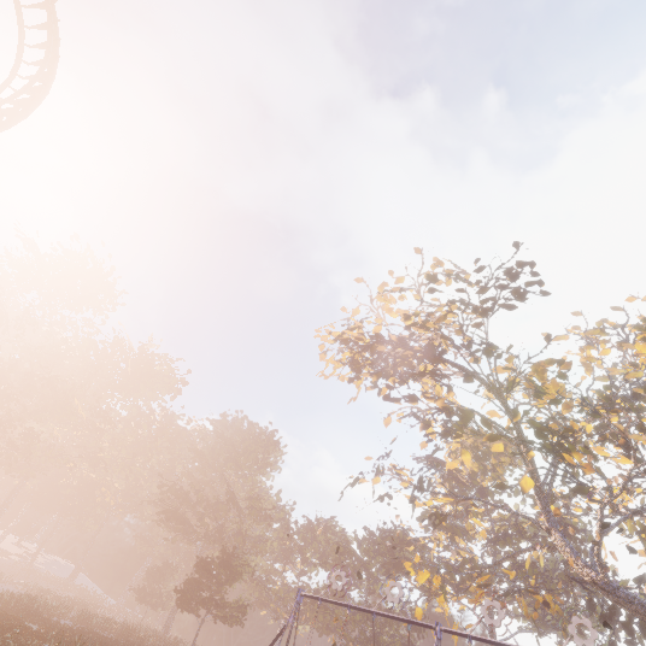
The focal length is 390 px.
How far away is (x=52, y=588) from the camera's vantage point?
6022 cm

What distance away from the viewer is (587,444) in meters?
29.4

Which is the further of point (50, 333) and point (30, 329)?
point (30, 329)

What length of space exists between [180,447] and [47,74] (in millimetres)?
73290

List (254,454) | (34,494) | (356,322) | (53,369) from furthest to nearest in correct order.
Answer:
1. (34,494)
2. (53,369)
3. (254,454)
4. (356,322)

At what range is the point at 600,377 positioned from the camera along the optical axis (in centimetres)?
2533

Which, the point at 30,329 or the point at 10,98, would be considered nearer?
the point at 10,98

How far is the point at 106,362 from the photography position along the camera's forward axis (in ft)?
205

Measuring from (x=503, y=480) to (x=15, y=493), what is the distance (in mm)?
65083

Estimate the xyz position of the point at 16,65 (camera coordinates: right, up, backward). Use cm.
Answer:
(-1432, 1203, -1803)

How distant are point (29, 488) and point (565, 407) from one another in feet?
291

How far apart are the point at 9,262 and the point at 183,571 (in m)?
58.5

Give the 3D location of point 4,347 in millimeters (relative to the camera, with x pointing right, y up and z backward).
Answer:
(-52906, -4111, -65322)

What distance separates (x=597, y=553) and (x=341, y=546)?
3589 centimetres

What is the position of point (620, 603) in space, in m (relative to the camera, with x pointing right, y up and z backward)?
(14.66, -13.81, -19.06)

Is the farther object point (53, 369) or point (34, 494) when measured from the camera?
point (34, 494)

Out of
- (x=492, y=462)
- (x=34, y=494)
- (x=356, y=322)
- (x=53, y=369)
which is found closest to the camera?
(x=356, y=322)

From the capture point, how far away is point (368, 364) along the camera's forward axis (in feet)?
94.2

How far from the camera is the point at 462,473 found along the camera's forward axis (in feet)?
167

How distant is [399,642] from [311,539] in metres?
18.8

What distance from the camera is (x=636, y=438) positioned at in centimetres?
2019

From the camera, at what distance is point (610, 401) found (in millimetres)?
23526

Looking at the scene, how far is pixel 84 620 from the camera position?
37.4 metres
